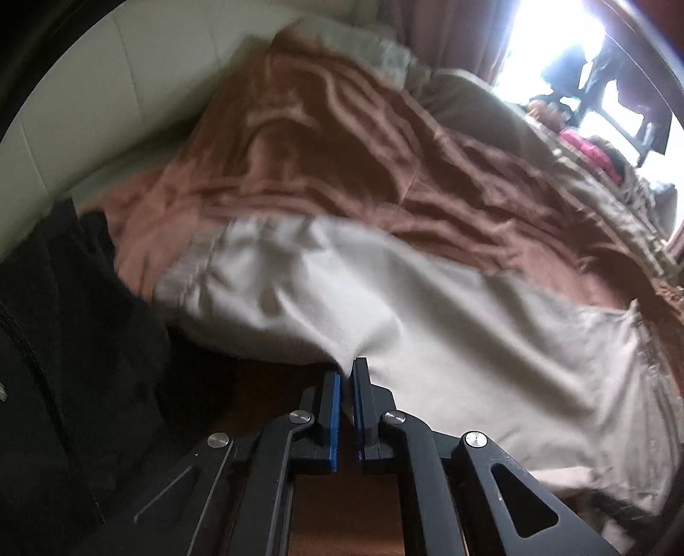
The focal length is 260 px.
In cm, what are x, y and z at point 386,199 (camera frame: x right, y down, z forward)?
(5.7, -12.8, 33.2)

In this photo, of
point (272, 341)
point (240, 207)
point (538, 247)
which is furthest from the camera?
point (538, 247)

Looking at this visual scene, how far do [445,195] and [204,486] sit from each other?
1.408 ft

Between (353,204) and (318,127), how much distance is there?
0.15 m

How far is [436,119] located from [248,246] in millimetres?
637

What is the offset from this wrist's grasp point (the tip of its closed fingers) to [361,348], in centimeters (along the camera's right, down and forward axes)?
(1.1, -0.3, 2.5)

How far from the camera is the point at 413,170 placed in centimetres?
38.0

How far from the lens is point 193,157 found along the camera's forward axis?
315 millimetres

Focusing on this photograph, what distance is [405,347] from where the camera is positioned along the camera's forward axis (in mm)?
178

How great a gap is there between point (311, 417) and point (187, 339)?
0.415ft

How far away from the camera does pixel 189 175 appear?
29.2 cm

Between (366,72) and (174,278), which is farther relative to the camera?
(366,72)

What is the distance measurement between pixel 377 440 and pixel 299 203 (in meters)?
0.28

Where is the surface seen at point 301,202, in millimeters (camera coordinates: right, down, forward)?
(-50, -109, 292)

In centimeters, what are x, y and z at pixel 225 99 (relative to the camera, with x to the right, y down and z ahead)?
(-22.1, -36.7, 34.9)

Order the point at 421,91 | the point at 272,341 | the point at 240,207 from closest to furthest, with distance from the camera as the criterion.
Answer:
the point at 272,341
the point at 240,207
the point at 421,91

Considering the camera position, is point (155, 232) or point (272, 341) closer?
point (272, 341)

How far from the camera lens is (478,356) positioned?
0.610ft

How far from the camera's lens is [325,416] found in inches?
3.06

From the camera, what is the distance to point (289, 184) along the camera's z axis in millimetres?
306

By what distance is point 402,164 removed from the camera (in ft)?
1.23

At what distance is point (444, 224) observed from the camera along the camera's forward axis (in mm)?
315

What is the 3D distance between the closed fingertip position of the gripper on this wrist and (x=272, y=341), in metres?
0.04

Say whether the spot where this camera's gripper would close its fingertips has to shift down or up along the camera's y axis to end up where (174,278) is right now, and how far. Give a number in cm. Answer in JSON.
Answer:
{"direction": "up", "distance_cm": 4.7}

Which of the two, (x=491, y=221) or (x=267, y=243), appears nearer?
(x=267, y=243)

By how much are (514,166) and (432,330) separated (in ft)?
1.76

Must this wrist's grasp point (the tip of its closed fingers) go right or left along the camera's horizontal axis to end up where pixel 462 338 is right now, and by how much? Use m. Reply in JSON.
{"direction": "right", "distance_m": 0.095}
